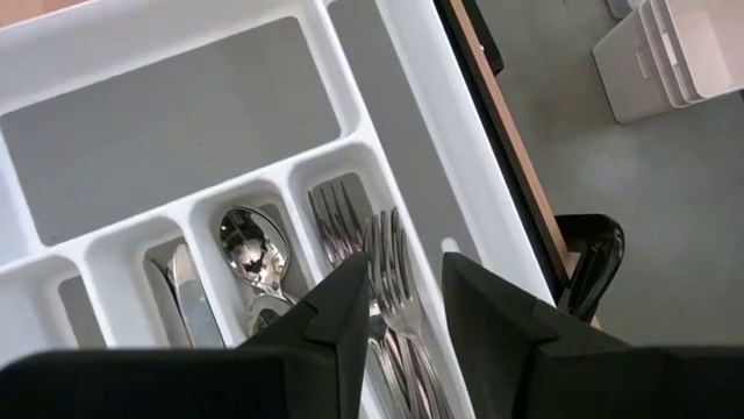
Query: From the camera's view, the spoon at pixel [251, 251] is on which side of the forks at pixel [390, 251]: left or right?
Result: left
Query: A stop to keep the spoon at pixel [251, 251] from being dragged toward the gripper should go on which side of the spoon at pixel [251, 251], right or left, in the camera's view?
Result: right
